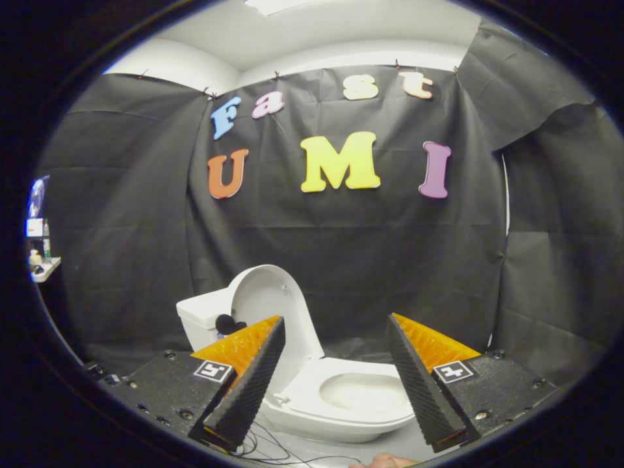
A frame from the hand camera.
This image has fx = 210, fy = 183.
Q: distance between point [458, 108] and point [190, 249], in cm?

189.3 centimetres

Q: distance between point [500, 197] and point [489, 213], in cm?

10.3 centimetres

Q: distance between point [270, 161] and point [377, 322], in cm?

118.8 centimetres

Please report the distance between the lens and point [489, 213]. Report lengths in cm.

67.7 centimetres

Is point [361, 272] nearer to the camera than point [190, 249], or the other way round?

point [361, 272]

